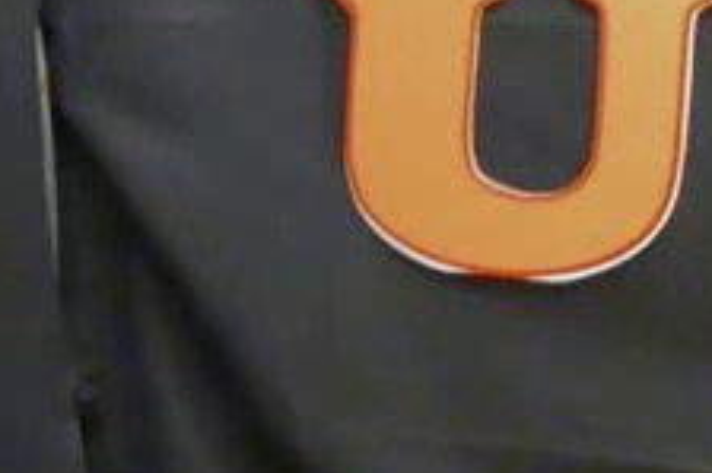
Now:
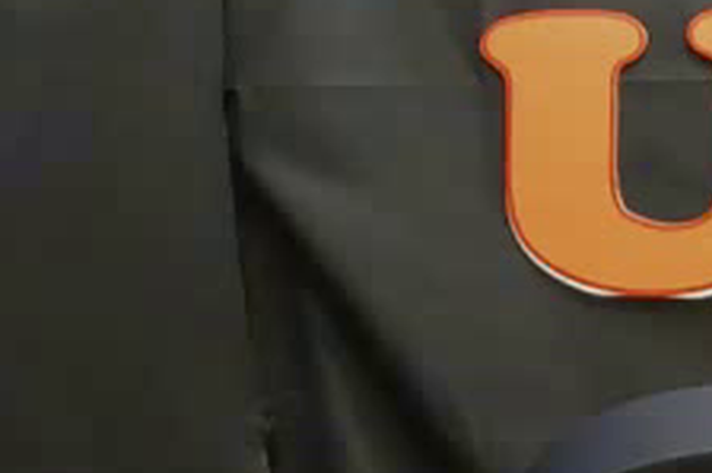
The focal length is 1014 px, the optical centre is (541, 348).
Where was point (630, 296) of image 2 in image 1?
[481, 275]
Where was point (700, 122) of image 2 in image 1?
[573, 74]
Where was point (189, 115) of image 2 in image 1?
[7, 55]
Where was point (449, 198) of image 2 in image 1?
[283, 151]
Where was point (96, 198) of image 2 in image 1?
out of view
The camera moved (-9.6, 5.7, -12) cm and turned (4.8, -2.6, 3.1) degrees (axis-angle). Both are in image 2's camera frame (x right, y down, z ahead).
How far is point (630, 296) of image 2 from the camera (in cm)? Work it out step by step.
Same point in image 1: (481, 275)
Lens distortion: too large to triangulate
Depth by eye ≈ 91.0 cm
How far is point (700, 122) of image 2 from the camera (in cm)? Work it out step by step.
Same point in image 1: (573, 74)
Lens distortion: too large to triangulate
Depth by eye ≈ 86.9 cm
